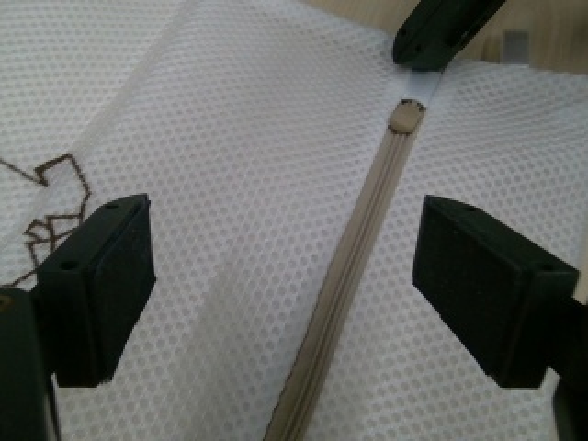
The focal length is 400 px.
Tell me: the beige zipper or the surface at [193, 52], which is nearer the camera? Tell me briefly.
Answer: It looks like the beige zipper is nearer.
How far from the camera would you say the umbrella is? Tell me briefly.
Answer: I'd need a view that shows the umbrella, and this one doesn't.
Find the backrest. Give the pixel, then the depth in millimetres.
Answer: The camera can't see the backrest from here.
